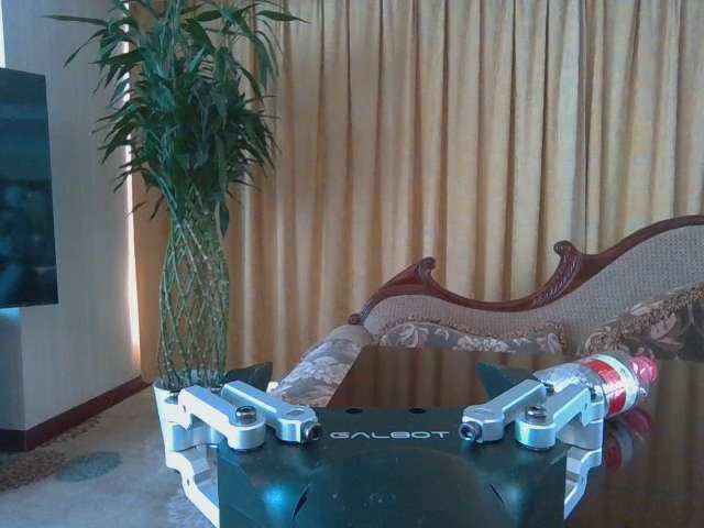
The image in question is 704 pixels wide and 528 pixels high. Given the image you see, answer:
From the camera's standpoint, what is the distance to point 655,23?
214.2cm

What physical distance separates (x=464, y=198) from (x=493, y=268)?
409mm

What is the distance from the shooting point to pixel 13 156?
1.708 m

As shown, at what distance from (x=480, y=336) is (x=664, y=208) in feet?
4.362

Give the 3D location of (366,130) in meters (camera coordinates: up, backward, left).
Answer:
(0.772, -2.395, -0.070)

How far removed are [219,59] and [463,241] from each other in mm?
1474

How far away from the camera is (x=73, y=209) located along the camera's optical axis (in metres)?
2.211

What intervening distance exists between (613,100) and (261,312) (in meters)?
2.205

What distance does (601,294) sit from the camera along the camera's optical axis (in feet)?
5.625

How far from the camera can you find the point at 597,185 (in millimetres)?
2215

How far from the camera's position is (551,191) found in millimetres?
2221

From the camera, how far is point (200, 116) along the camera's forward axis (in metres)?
1.765

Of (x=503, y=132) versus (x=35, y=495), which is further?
(x=503, y=132)

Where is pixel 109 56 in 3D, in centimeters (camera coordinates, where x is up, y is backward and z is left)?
(99.8, -200.9, 114.6)

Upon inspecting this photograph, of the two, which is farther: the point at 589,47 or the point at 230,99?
the point at 589,47

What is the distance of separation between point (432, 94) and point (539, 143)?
0.615 m

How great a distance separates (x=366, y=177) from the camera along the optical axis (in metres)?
2.416

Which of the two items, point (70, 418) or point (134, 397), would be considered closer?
point (70, 418)

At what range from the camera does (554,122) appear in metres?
2.197

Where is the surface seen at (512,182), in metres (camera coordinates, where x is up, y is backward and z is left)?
(0.463, -2.281, -0.833)

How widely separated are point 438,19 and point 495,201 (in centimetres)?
101.7

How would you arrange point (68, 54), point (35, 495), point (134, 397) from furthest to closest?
point (134, 397)
point (68, 54)
point (35, 495)

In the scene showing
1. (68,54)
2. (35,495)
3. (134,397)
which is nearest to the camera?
(35,495)
